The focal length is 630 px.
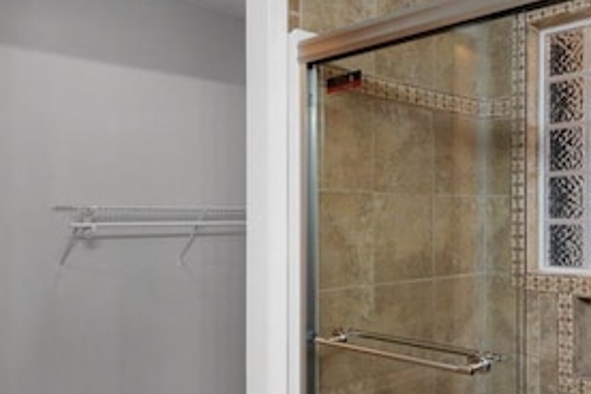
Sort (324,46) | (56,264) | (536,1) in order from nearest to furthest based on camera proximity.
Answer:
(536,1) < (324,46) < (56,264)

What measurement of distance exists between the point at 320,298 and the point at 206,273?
6.12 feet

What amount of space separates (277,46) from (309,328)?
0.91 meters

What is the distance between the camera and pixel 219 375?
3866 mm

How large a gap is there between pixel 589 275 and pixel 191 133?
93.1 inches

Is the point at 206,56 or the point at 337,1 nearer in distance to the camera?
the point at 337,1

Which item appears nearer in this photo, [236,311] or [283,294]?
[283,294]

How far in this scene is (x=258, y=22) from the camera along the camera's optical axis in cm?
210

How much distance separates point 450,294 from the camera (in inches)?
68.7

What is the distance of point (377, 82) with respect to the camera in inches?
76.0

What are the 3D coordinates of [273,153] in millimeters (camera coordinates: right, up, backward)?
(-57, 140, -2074)

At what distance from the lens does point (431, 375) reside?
1786 millimetres

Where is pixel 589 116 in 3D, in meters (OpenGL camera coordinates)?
(1.19, 0.33, -2.38)

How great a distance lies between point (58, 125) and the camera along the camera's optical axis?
11.1ft

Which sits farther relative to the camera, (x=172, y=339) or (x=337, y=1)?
(x=172, y=339)

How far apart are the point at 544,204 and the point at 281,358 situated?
4.07ft

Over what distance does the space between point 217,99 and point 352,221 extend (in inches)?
81.6

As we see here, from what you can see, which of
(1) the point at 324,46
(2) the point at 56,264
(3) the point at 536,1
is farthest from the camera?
(2) the point at 56,264

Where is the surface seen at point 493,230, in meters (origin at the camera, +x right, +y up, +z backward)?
(0.55, -0.09, -1.67)

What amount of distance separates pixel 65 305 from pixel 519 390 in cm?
243

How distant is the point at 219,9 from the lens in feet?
12.7

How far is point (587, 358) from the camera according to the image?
7.69 ft

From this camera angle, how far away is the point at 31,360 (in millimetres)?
3262
